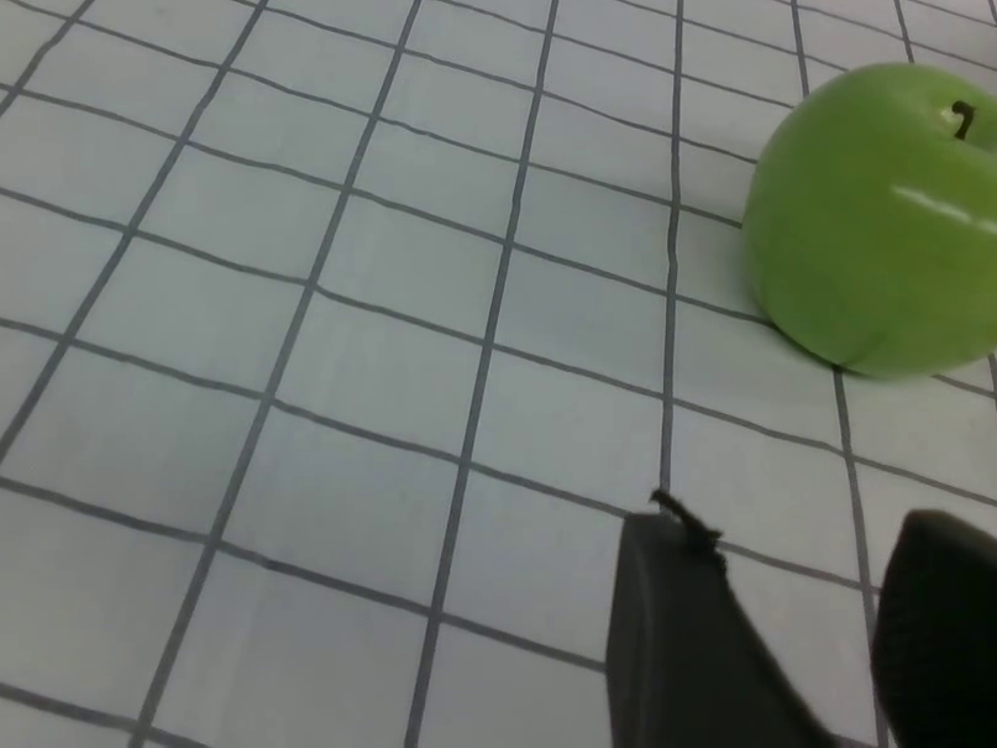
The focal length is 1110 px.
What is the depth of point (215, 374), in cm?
26.1
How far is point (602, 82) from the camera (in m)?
0.38
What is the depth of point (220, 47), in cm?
34.9
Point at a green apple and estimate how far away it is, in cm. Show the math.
Position in the image: (911, 216)
Endpoints: (830, 362), (984, 91)
Size in pixels = √((984 - 830)² + (362 - 91)²) = 312 px
Physical size ≈ 7.8 cm
Depth = focal length · physical size / size in pixels = 1110 · 7.8 / 312 = 27.8 cm
